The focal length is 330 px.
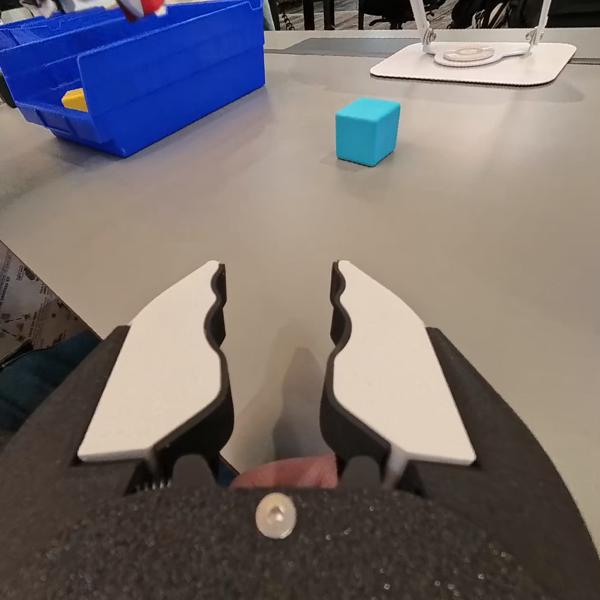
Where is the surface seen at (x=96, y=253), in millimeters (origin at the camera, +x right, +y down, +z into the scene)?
(-163, -37, 250)

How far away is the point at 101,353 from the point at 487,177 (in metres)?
0.295

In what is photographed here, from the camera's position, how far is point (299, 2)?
3.676 meters

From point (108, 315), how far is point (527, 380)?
233 millimetres

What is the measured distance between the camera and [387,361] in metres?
0.083

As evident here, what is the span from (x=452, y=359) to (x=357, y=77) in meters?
0.515

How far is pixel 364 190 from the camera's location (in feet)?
0.892

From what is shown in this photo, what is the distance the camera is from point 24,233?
0.915ft

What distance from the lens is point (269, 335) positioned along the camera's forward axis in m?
0.183

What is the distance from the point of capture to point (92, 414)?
66 millimetres

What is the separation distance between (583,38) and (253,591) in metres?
0.717

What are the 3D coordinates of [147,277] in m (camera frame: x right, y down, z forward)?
(-0.109, -0.017, 0.225)

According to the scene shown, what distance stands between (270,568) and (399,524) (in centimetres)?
2.0

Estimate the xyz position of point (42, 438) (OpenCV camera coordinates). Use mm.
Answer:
(-50, 27, 61)

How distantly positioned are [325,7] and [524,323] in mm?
1673

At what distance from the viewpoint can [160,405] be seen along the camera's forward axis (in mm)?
69

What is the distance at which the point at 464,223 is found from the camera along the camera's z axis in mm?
232

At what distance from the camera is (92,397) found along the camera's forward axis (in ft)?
0.227
